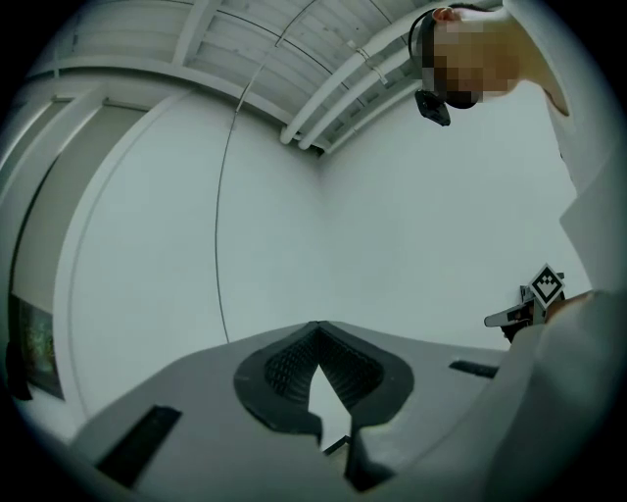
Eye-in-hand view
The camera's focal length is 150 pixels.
Range to pixel <313, 257>?
Looking through the camera, pixel <313, 257> is about 1021mm away.
Camera distance of pixel <204, 341>?
Pixel <204, 341> has a depth from the camera of 478mm.
Report the depth value at pixel <432, 183>.
Pixel <432, 183> appears at a camera distance of 650mm.
What's the length of the vector from pixel <355, 199> to pixel <275, 162>?
A string stretched from pixel <355, 199> to pixel <275, 162> would measure 702mm.
Depth reading at pixel <355, 199>?
The camera sees pixel <355, 199> at a depth of 1075mm.
What's the distance to pixel <275, 162> from the camera position?
In camera coordinates, pixel <275, 162> has a depth of 1075mm.
Quick one: depth of pixel <350, 221>?
Pixel <350, 221> sits 1074mm from the camera.
